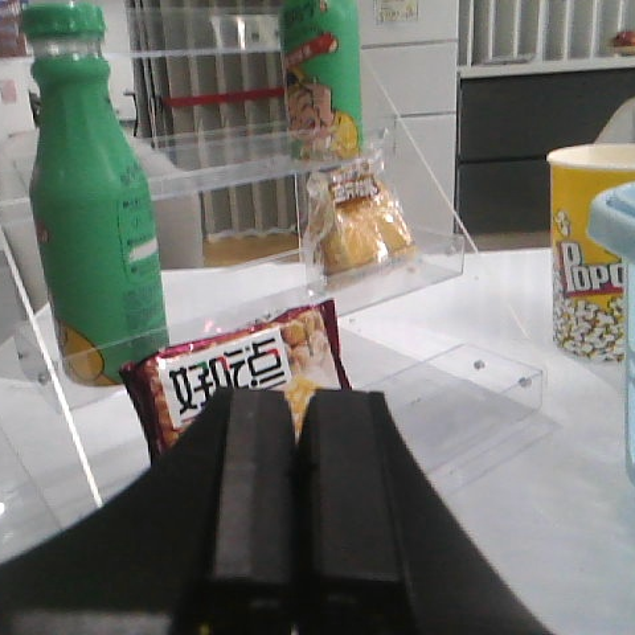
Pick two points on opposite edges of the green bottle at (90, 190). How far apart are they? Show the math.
True span: about 6.3 cm
Endpoints: (31, 201), (145, 181)
Span in pixels = sqrt((145 - 31)^2 + (201 - 181)^2) = 116 px
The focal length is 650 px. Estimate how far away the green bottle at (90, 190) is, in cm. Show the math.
Depth = focal length * true span / span in pixels = 650 * 6.3 / 116 = 35.3 cm
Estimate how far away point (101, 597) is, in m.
0.06
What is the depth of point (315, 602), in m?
0.07
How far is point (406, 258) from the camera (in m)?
0.51
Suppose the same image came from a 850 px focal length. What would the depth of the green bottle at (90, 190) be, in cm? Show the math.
Depth = focal length * true span / span in pixels = 850 * 6.3 / 116 = 46.2 cm
